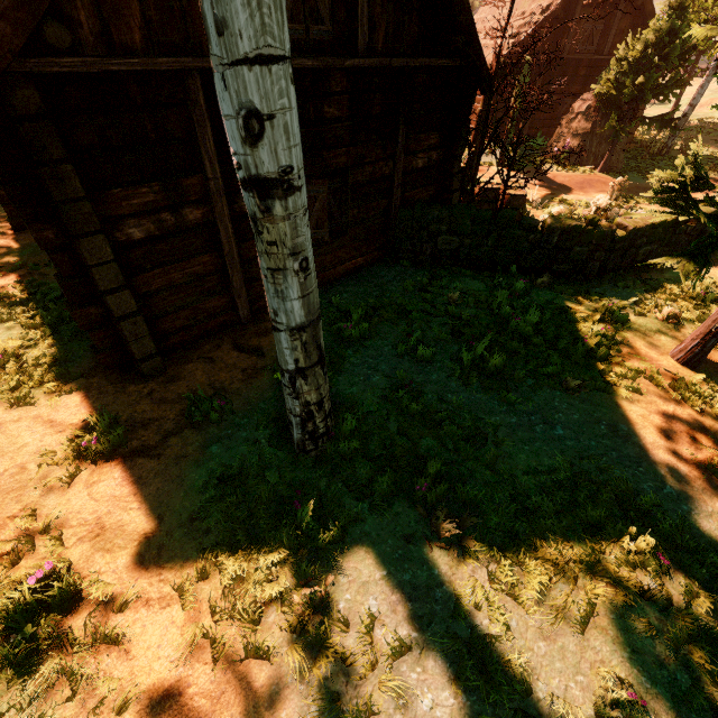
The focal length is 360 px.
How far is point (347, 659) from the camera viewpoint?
2.97m

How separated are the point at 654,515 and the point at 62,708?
5749 mm

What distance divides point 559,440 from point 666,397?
7.05ft

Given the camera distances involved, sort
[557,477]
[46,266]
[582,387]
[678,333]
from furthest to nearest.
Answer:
[46,266] → [678,333] → [582,387] → [557,477]

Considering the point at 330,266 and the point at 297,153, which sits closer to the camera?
the point at 297,153

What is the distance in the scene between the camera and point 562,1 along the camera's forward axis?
16109 mm

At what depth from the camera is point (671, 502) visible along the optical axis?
4.12 m

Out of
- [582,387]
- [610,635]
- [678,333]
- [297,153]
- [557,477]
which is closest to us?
[297,153]

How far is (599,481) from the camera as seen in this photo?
4.25m

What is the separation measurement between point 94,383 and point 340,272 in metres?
4.85

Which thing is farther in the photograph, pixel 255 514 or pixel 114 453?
pixel 114 453

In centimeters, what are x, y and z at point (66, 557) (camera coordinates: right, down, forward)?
(-288, 195, 354)

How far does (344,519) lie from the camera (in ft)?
12.6

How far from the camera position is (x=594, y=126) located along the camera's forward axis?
612 inches

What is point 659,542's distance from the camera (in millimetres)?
3740

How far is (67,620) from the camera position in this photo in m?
3.15

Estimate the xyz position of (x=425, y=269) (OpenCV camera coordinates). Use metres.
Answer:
(1.54, -2.06, 8.30)

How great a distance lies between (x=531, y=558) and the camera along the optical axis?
3611mm

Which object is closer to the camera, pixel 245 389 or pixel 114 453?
pixel 114 453

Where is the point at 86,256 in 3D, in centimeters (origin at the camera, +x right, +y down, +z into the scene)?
(-319, -121, 421)

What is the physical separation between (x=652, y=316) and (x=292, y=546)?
7722 millimetres

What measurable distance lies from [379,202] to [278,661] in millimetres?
7542

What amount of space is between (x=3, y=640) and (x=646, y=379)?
823cm
